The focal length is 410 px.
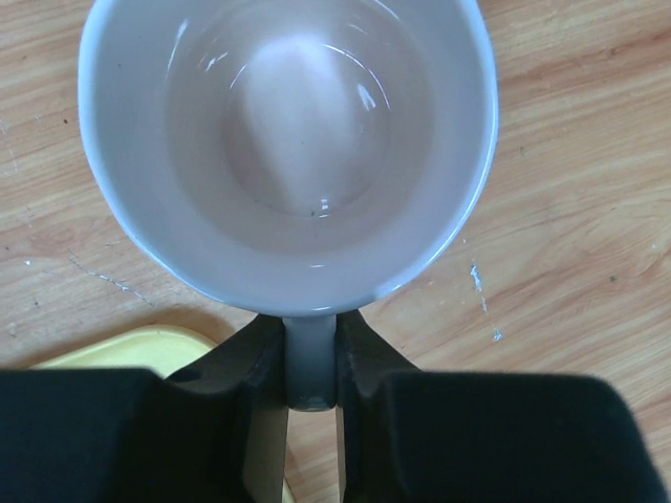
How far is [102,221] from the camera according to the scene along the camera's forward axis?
0.171 metres

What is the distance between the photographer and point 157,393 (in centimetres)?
3.6

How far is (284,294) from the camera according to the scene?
100mm

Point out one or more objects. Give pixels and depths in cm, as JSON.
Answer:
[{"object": "pale pink cup", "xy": [283, 147], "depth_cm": 16.2}]

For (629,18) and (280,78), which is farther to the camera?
(629,18)

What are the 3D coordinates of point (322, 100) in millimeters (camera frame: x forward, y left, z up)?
(160, 4, 59)

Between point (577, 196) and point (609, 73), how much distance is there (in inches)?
2.21

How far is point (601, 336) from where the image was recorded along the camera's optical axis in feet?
0.676

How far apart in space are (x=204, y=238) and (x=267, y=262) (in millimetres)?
17

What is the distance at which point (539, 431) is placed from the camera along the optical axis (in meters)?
0.031

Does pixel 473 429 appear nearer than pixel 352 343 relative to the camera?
Yes

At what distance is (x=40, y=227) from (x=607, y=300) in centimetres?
26.5

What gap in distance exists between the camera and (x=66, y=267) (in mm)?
172

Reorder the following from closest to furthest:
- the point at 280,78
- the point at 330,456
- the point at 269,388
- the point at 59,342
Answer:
1. the point at 269,388
2. the point at 280,78
3. the point at 59,342
4. the point at 330,456

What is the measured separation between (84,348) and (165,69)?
0.124 metres

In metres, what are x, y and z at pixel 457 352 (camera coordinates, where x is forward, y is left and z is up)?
(0.199, -0.061, -0.051)

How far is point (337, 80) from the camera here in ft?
0.520

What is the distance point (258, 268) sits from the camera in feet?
0.348
